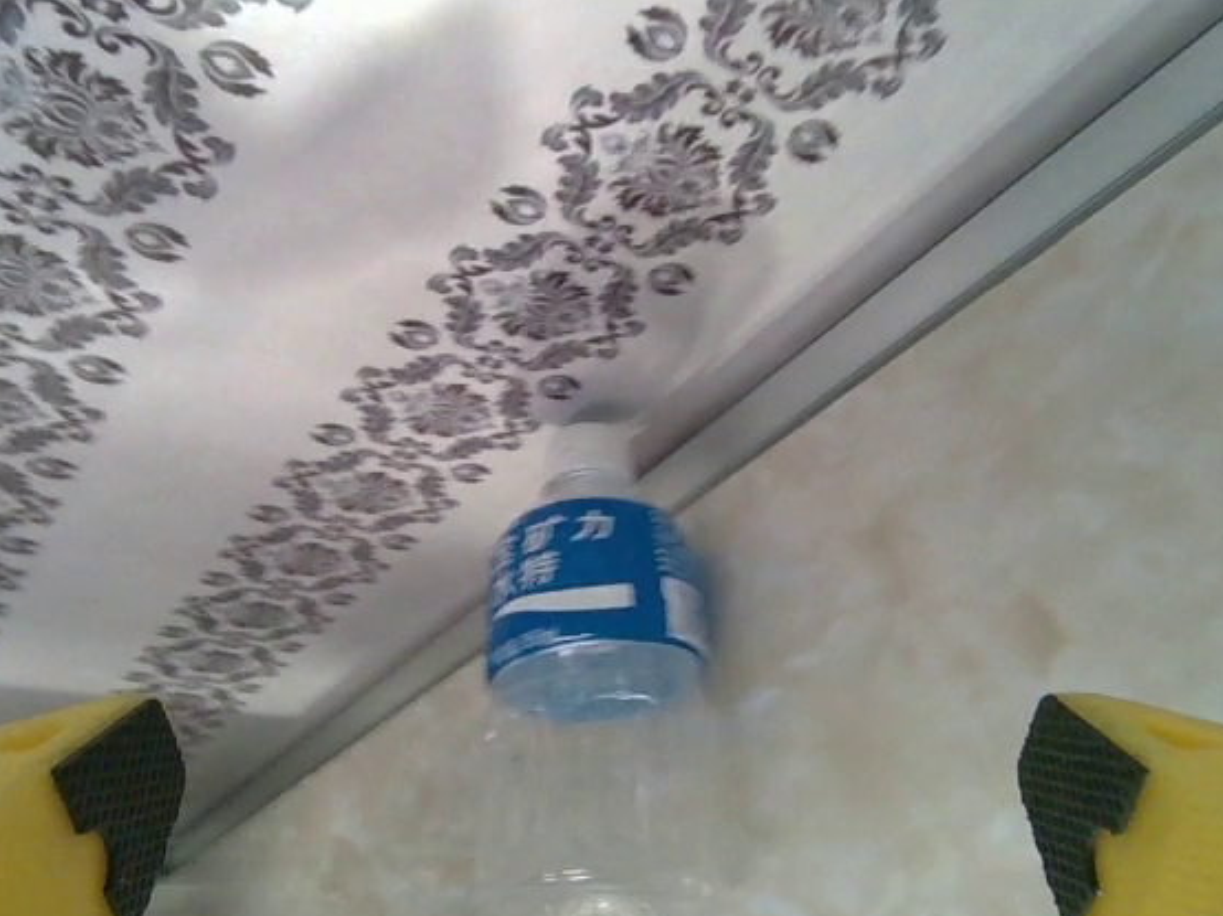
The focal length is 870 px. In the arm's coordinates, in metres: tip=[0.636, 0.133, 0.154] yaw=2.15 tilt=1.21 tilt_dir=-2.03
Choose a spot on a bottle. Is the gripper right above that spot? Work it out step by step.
Bottle: pixel (594, 811)
Where the gripper would land: (1161, 791)
Error right in the image ≈ -0.179 m
Error up in the image ≈ 0.005 m, after correcting for the viewing angle (in raw pixels, the point is below the landing spot)
Image right, in the arm's axes = (cos(yaw), sin(yaw)) = (cos(2.15), sin(2.15)) = (-0.547, 0.837)
Image up, in the arm's axes = (-sin(yaw), cos(yaw)) = (-0.837, -0.547)
Move = error right · image right + error up · image up = -0.179 · (-0.547, 0.837) + 0.005 · (-0.837, -0.547) = (0.094, -0.153) m
New position = tip + move = (0.636, 0.133) + (0.094, -0.153) = (0.730, -0.020) m
Distance to move = √(0.094² + (-0.153)²) = 0.180 m
Lined up (within 0.02 m)? 0.180 ≥ 0.02, so no
